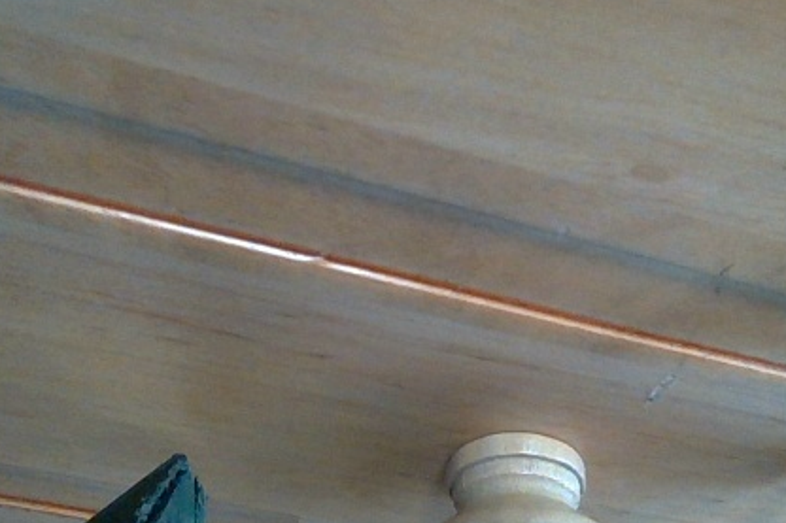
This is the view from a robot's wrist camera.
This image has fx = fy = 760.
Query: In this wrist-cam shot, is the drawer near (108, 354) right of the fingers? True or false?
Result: False
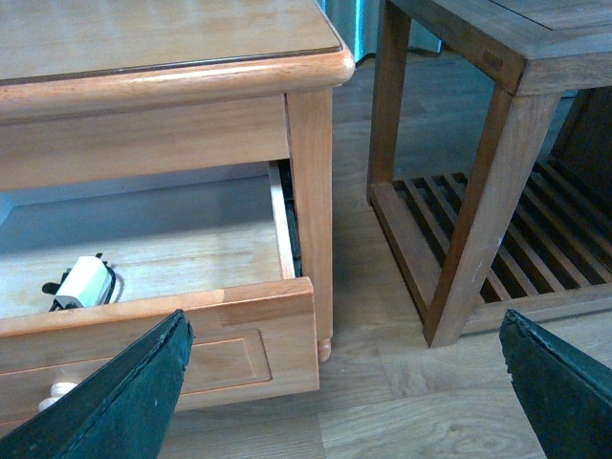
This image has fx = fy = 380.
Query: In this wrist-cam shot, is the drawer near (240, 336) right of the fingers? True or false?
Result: False
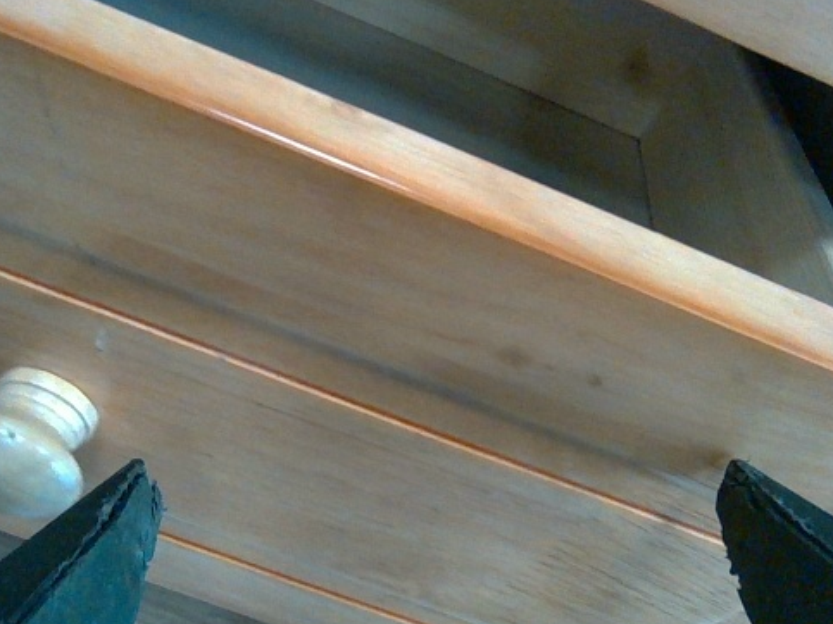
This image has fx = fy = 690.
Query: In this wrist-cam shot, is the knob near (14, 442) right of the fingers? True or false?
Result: False
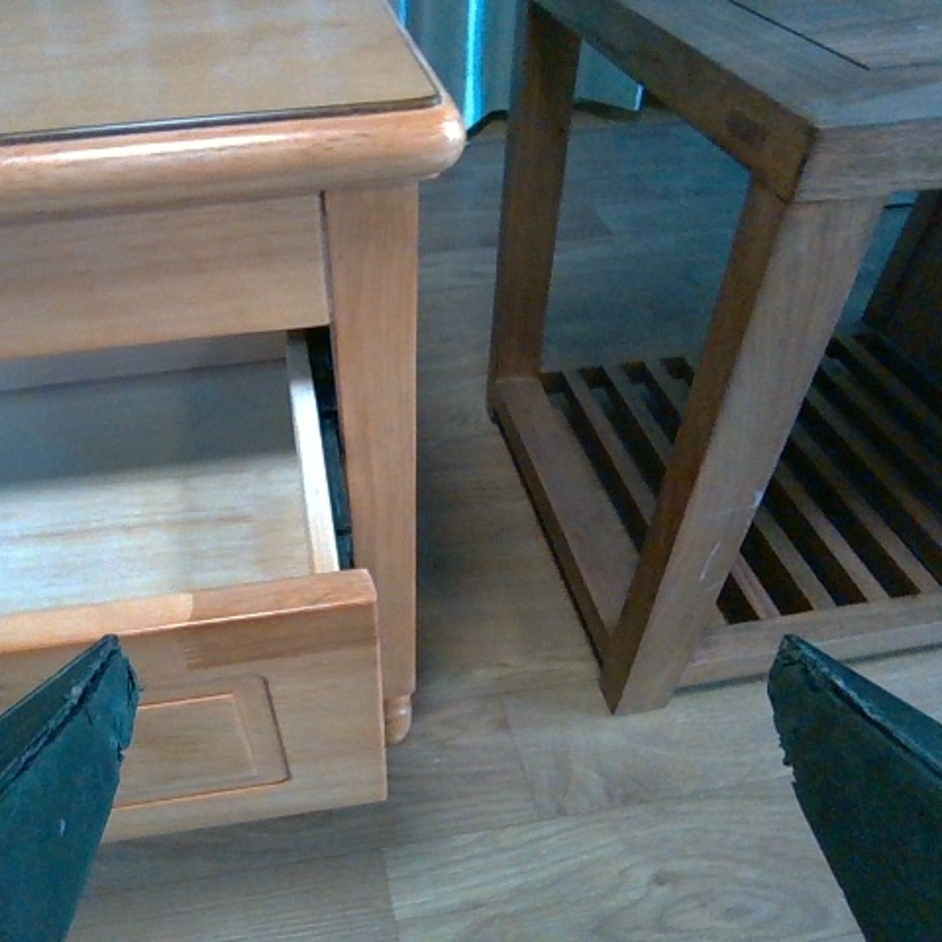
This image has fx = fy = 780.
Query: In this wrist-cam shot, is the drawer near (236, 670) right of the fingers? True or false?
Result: False
